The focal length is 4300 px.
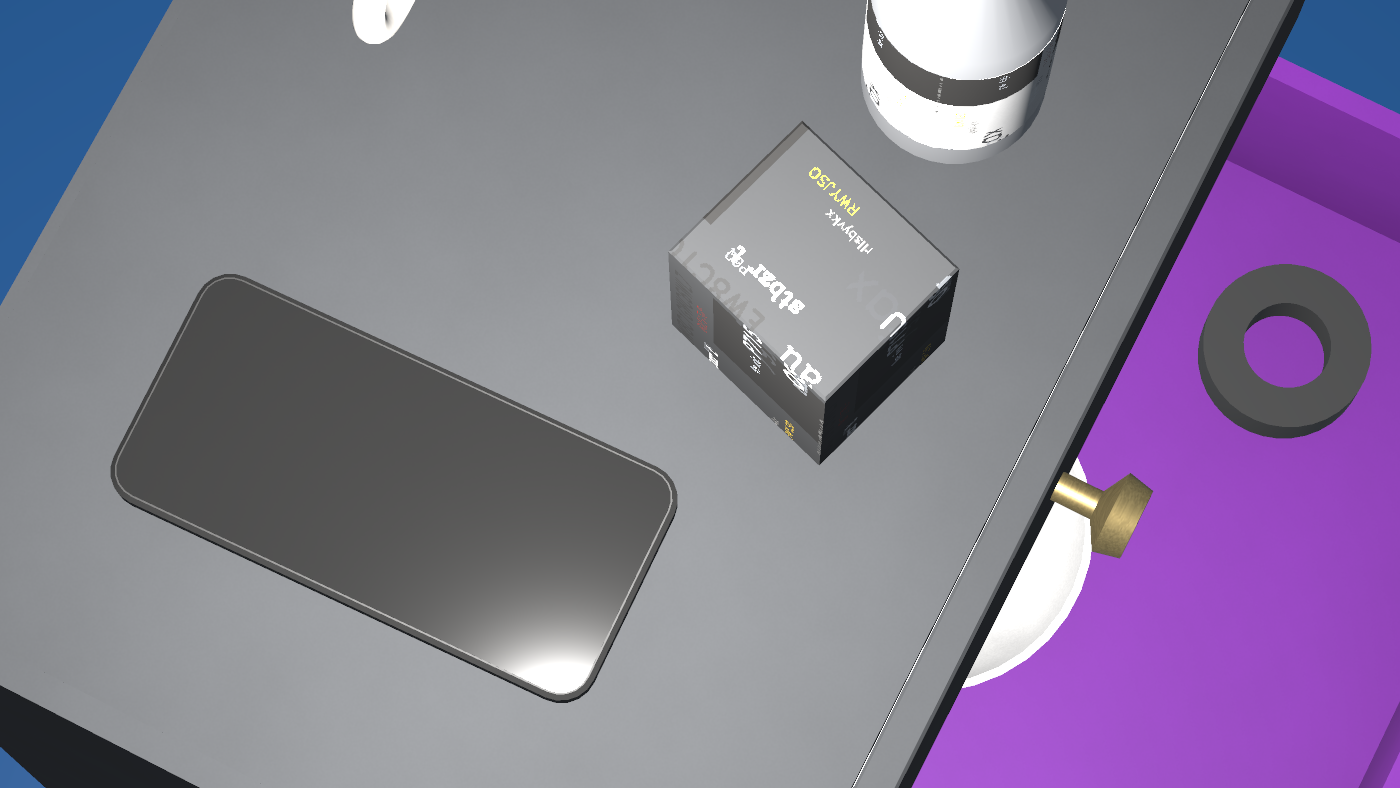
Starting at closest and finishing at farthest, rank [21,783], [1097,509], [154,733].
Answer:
[154,733] → [1097,509] → [21,783]

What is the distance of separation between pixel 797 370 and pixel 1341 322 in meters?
0.427

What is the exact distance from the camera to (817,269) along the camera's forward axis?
1208 millimetres

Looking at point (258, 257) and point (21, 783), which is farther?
point (21, 783)

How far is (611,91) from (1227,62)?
7.48 inches

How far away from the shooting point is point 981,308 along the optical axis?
50.91 inches

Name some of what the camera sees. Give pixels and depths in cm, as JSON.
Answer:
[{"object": "box", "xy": [811, 292], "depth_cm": 120.6}]

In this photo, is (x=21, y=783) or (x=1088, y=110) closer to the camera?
(x=1088, y=110)

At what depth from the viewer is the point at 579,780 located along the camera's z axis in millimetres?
1261

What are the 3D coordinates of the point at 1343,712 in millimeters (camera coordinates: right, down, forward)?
(234, 116, 1560)

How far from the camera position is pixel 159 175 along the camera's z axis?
1304 millimetres

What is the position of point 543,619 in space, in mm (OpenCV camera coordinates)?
(-46, 66, 1264)

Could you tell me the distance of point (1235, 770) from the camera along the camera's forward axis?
61.24 inches

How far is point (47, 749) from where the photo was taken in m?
1.434

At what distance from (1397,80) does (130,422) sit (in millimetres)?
826

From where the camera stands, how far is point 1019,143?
51.37 inches

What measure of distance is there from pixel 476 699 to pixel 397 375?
0.327 feet

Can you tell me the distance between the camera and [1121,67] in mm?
1310
